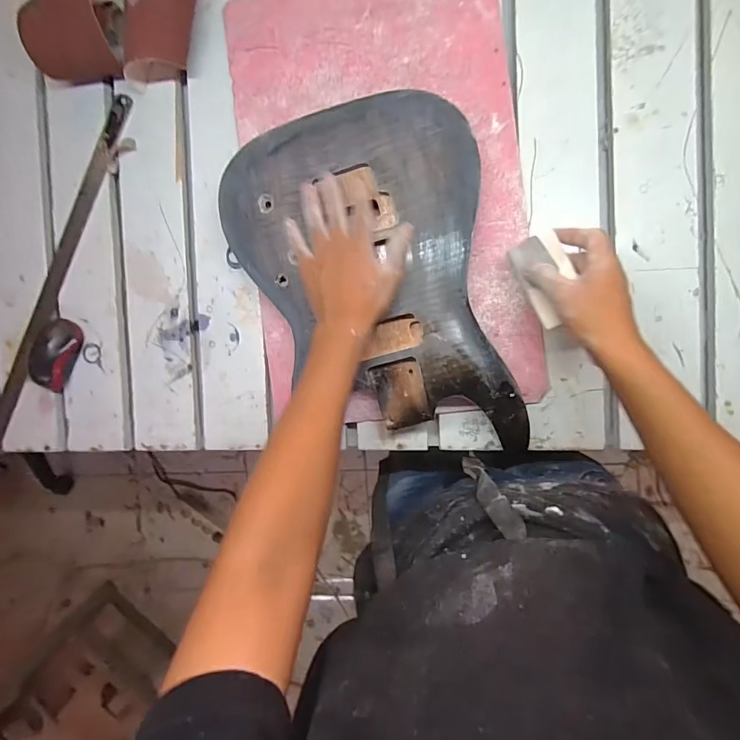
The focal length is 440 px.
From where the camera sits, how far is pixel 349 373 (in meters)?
0.42

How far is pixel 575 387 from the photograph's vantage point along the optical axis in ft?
1.70

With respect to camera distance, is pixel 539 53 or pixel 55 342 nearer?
pixel 539 53

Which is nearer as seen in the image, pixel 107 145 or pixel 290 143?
pixel 290 143

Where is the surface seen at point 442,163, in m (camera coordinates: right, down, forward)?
(0.080, -0.227, 0.466)

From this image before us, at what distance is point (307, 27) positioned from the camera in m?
0.51

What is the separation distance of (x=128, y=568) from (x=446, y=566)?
1524mm

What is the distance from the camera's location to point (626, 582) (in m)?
0.31

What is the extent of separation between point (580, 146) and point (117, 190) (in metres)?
0.59

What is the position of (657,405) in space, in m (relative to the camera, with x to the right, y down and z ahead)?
(0.239, 0.029, 0.362)

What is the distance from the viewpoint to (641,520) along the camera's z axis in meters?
0.45

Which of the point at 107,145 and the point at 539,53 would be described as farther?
the point at 107,145

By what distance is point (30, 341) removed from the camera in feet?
1.98

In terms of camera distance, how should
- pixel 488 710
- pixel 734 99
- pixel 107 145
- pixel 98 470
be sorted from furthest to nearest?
1. pixel 98 470
2. pixel 107 145
3. pixel 734 99
4. pixel 488 710

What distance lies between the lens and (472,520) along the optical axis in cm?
44.8

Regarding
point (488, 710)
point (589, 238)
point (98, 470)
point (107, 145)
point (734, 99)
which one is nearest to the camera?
point (488, 710)

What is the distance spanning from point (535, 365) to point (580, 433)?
0.325ft

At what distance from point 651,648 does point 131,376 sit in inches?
24.39

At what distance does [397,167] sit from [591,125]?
23.4cm

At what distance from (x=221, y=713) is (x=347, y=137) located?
50.1 centimetres

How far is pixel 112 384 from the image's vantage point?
1.987 ft

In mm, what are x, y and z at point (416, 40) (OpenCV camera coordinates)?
(55, -391, 495)

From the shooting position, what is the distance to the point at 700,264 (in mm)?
483
